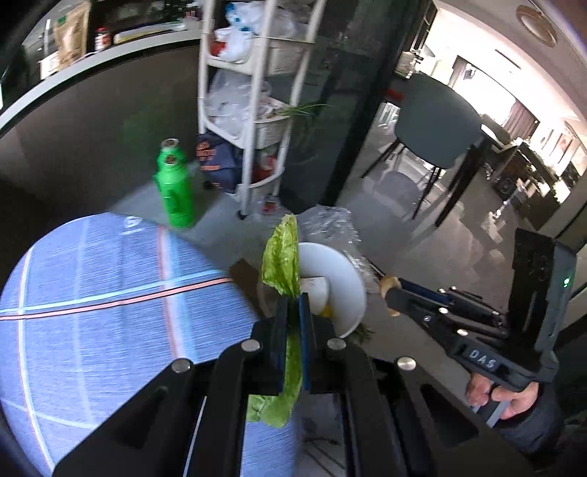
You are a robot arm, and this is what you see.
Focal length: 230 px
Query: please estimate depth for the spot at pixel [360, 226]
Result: 122.9 cm
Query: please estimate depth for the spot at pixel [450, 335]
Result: 10.3 cm
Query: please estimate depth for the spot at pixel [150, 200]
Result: 96.3 cm
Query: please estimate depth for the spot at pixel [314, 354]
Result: 6.5 cm
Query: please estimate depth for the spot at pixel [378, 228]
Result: 125.8 cm
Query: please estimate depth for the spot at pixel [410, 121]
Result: 100.7 cm
